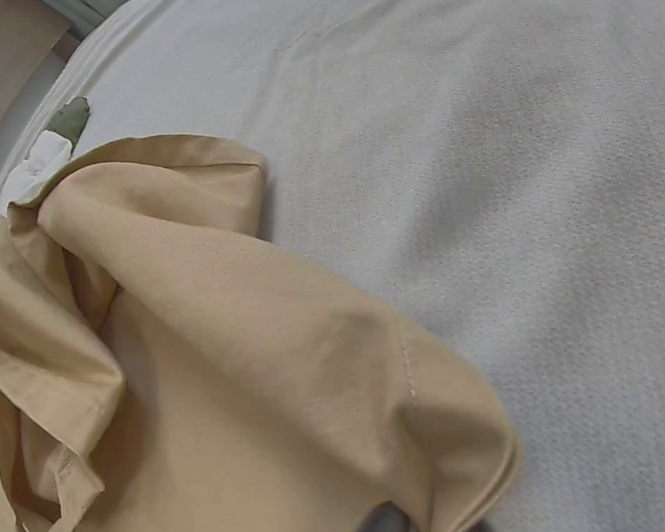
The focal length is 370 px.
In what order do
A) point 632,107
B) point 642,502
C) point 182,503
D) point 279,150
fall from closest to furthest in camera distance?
point 642,502
point 632,107
point 182,503
point 279,150

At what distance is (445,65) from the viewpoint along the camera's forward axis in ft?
0.506

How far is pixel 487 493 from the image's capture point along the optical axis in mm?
68

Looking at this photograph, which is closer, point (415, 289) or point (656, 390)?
point (656, 390)

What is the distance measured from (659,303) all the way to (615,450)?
4.3 cm

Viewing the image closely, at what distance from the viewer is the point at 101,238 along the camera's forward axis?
0.132m

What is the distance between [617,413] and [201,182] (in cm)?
17.6

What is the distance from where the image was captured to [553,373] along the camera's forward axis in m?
0.084

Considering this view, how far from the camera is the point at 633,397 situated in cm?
7.0

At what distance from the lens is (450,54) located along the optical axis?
0.156 m

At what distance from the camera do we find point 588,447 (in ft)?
0.237

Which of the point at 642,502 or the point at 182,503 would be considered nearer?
the point at 642,502

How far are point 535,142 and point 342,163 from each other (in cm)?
8.0

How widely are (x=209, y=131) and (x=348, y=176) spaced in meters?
0.134

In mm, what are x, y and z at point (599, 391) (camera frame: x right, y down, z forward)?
(69, 32, 76)

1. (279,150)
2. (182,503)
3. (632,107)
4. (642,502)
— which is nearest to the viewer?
(642,502)

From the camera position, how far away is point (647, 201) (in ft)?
0.281

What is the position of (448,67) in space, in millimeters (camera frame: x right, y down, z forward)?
(48, -91, 153)

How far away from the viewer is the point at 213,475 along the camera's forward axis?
128mm

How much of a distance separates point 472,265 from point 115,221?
0.421 feet

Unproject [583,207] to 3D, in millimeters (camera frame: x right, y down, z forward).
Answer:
(76, -20, 96)

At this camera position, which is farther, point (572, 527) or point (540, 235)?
point (540, 235)

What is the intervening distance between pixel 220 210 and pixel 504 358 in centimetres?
12.0
